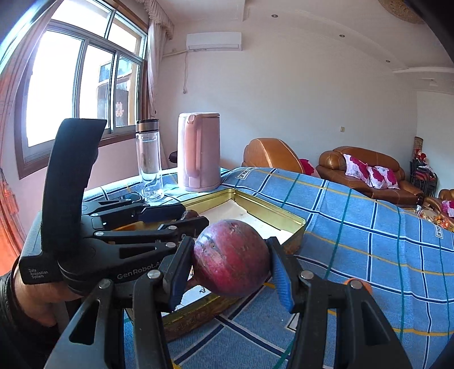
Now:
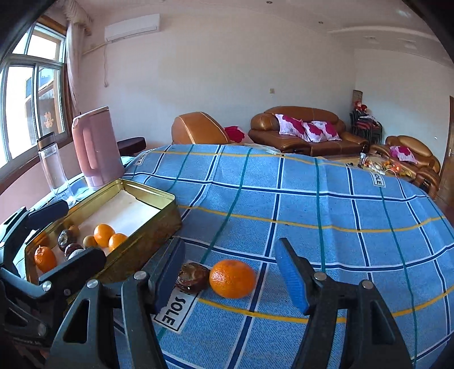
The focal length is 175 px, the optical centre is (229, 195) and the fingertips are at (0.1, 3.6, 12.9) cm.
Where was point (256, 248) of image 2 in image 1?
[360, 273]
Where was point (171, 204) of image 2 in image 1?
[304, 225]
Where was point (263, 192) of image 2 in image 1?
[359, 229]
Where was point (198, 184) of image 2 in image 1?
[306, 212]
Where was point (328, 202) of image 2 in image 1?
[404, 245]
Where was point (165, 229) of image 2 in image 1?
[292, 248]
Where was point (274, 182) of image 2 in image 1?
[368, 222]
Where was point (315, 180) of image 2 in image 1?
[397, 226]
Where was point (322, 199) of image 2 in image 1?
[401, 242]
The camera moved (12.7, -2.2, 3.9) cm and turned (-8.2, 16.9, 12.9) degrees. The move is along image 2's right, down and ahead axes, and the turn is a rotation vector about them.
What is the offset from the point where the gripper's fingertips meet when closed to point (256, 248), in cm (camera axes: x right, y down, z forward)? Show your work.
Same point in image 1: (360, 273)
Lens distortion: too large to triangulate
Estimated depth ≈ 23.2 cm
Right of the camera ≈ 3.8 cm
Down from the camera ≈ 7.4 cm
From the fingertips = (right, down, depth) - fingertips = (3.8, 7.4, 23.2) - (0.1, 3.6, 12.9) = (3.7, 3.8, 10.3) cm
Between the fingers? no
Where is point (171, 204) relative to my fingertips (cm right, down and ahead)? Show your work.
Same point in image 1: (304, 225)
Lens distortion: too large to triangulate
Estimated depth ≈ 24.4 cm
Right of the camera ≈ -8.3 cm
Down from the camera ≈ 1.3 cm
From the fingertips = (right, down, depth) - fingertips = (-8.3, 1.3, 24.4) - (0.1, 3.6, 12.9) = (-8.4, -2.3, 11.5) cm
Between the fingers? no
